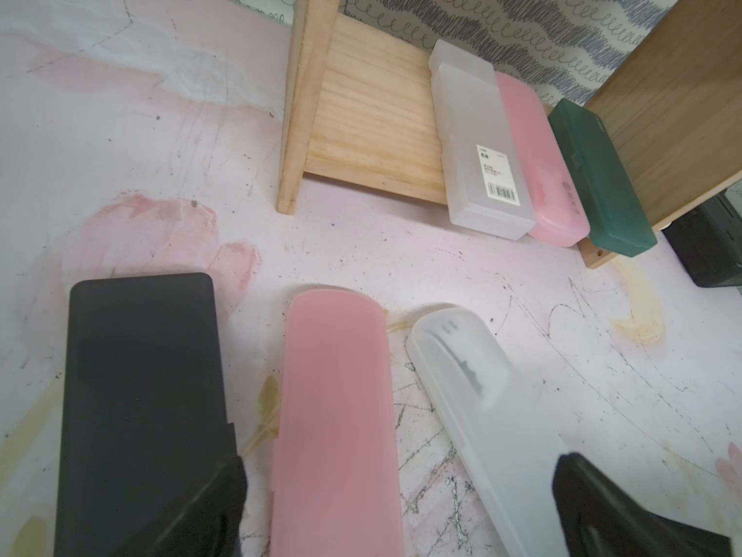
in gripper frame, up/down to the labelled frosted case at x=486, y=187?
a) down: 0.035 meters
b) up: 0.035 meters
Answer: b
For alignment with the pink case at x=335, y=544, what lateral step should the arm take?
a) left: 0.035 meters
b) right: 0.035 meters
Answer: a
What up/down adjustment of the end effector, in its own frame, centers it on the pink case at x=335, y=544?
a) up: 0.112 meters
b) down: 0.112 meters
Answer: b
Along the line the hand is pointing, how far ahead of the fingertips does the pink case at x=335, y=544 lie?
a) 0.083 meters
b) 0.039 meters
Answer: b
What distance along the pointing axis separates the jaws from the labelled frosted case at x=486, y=187?
a) 0.111 meters
b) 0.205 meters
Answer: b
Horizontal alignment with the labelled frosted case at x=486, y=187 requires moving which way, left or right?
a) right
b) left
Answer: a
